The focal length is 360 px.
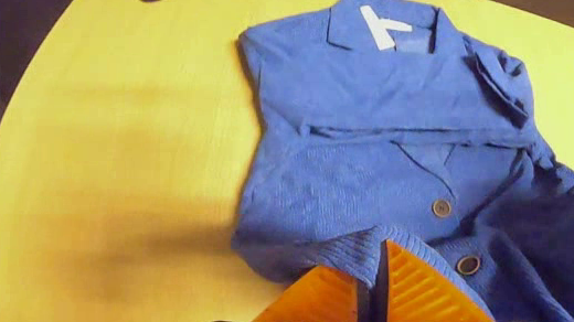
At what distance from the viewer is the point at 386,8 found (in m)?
0.47

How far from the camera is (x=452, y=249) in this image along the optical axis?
1.031ft

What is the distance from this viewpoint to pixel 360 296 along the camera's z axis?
0.11m

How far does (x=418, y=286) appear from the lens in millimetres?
105

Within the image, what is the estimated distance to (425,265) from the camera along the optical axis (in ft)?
0.39

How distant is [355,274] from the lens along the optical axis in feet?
0.39

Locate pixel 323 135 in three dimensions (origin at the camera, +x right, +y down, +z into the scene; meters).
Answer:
(0.039, -0.031, 0.375)

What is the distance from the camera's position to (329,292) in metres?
0.11

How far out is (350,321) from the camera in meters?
0.09

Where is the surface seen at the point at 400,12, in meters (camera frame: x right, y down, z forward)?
(0.165, -0.258, 0.474)

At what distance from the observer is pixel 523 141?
1.220 feet
